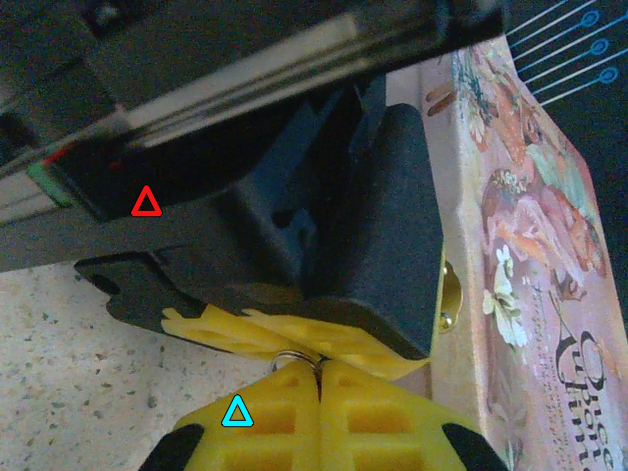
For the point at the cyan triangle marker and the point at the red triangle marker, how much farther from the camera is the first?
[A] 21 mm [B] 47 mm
[A]
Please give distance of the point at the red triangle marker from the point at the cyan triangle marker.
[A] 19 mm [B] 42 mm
[B]
